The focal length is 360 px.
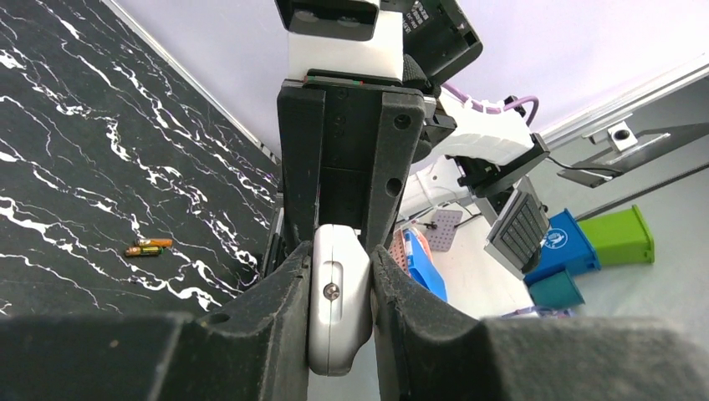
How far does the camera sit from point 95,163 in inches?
16.98

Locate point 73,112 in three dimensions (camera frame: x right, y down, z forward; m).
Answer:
(-0.337, -0.112, 0.438)

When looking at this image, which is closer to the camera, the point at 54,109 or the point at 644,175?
the point at 54,109

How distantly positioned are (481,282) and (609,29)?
2.35 m

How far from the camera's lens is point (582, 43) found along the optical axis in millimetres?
690

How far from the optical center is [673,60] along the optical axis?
0.72 meters

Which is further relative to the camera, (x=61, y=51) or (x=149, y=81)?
(x=149, y=81)

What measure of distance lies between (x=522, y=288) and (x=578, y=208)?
90.3cm

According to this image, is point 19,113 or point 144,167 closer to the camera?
point 19,113

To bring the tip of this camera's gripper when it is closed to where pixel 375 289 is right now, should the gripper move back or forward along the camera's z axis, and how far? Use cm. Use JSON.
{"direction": "back", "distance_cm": 4.1}

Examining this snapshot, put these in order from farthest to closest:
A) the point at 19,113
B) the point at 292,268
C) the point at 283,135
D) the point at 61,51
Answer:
the point at 61,51 > the point at 19,113 > the point at 283,135 > the point at 292,268

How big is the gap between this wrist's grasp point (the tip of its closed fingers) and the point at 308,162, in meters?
0.05

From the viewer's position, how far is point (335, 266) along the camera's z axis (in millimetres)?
116

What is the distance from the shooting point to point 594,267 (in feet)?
8.39

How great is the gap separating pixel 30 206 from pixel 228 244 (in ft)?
0.82

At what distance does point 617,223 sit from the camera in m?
2.48

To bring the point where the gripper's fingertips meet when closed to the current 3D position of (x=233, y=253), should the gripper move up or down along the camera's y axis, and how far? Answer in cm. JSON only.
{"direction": "down", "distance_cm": 5.8}

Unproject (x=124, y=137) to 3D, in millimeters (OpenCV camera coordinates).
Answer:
(-302, -90, 483)

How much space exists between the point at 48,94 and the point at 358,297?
0.50m

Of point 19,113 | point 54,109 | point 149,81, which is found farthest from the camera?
point 149,81

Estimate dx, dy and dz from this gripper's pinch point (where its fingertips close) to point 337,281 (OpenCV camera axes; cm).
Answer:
(-0.1, 0.7, -3.5)

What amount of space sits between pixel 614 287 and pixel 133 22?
3005 millimetres

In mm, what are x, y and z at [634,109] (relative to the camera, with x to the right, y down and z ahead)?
(614, -204, 765)

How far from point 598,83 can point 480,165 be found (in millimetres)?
461

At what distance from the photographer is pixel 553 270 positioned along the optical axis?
2.58 meters

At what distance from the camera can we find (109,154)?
0.45m

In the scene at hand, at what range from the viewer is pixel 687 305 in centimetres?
220.3
